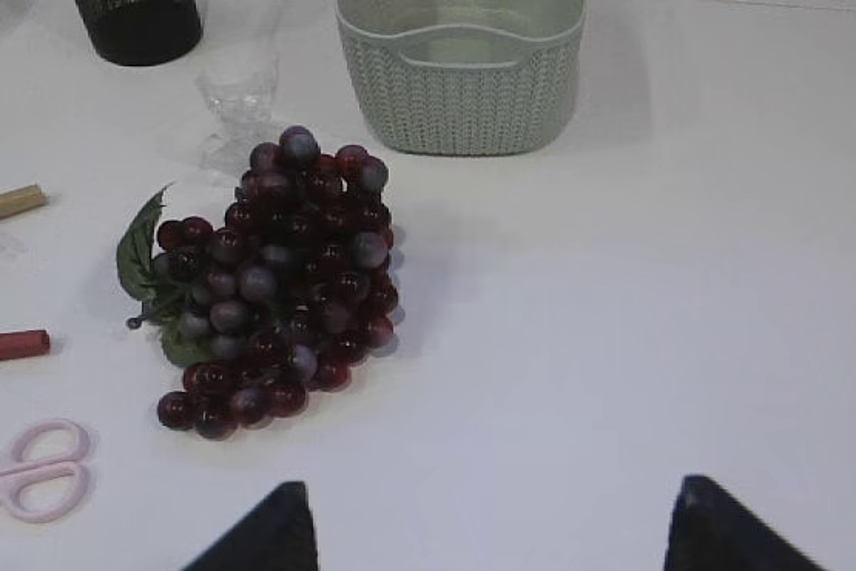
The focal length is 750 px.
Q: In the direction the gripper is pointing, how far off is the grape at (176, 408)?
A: 22.6 centimeters.
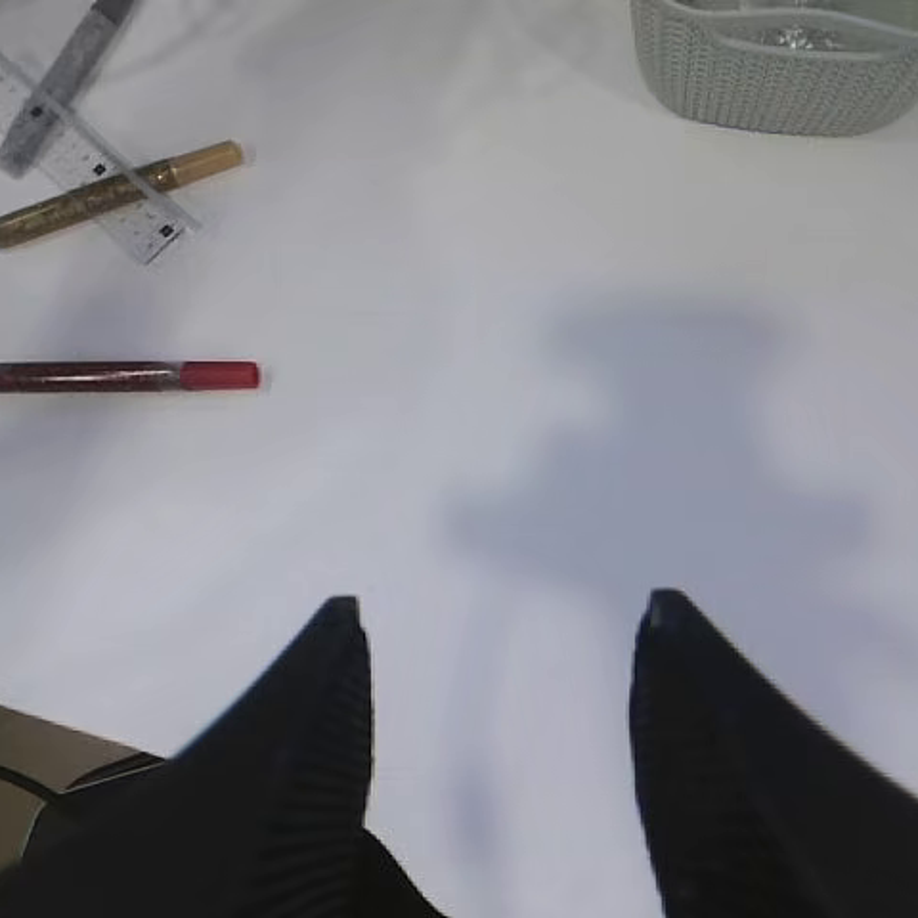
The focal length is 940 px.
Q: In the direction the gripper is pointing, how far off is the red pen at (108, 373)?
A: 31.1 centimeters.
